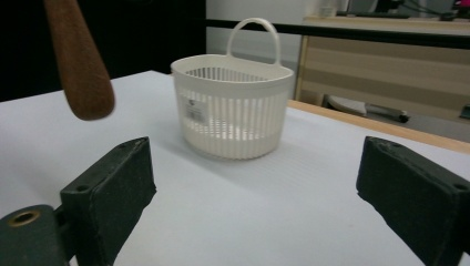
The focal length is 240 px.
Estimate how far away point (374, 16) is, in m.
1.373
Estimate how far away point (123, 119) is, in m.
0.399
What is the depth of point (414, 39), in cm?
85.9
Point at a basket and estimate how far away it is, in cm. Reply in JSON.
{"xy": [234, 90], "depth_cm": 25.0}
